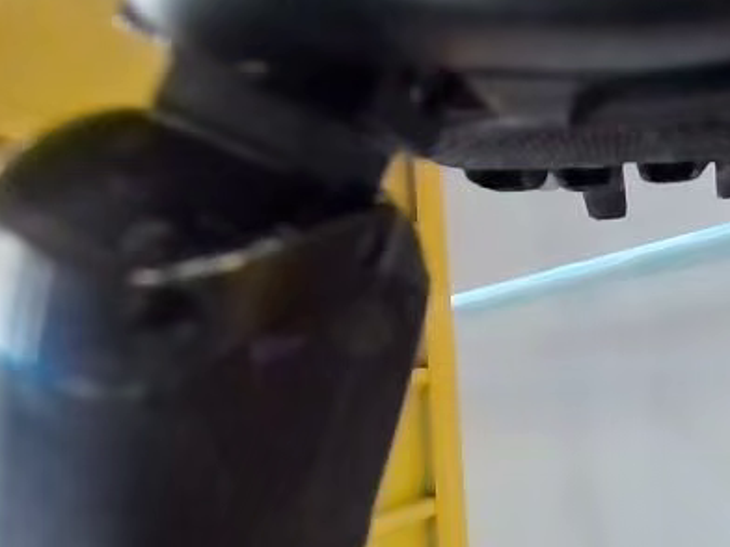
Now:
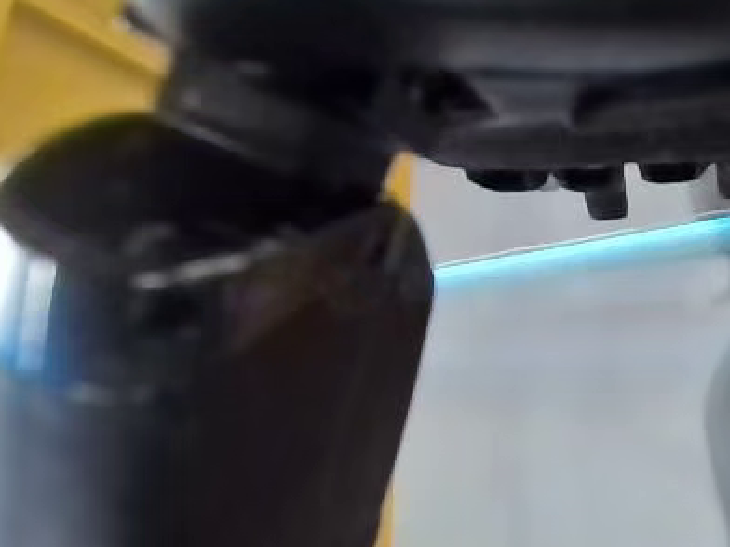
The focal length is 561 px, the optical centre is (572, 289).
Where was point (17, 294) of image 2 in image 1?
moved
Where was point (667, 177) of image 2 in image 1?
on the gripper
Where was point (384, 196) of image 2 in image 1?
on the gripper
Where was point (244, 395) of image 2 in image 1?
on the gripper
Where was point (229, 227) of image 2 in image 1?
on the gripper
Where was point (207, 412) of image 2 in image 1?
on the gripper
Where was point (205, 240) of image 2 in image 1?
on the gripper
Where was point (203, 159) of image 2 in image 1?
on the gripper
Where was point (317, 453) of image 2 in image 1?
on the gripper
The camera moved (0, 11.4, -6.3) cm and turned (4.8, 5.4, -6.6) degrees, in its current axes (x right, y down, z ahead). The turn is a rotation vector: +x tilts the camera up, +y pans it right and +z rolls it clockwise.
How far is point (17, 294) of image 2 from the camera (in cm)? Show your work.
In image 1: it moved, so can't triangulate
Depth by eye ≈ 3.6 cm
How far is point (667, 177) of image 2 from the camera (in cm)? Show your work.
In image 1: it moves with the camera, so can't triangulate
Depth by eye ≈ 8.8 cm
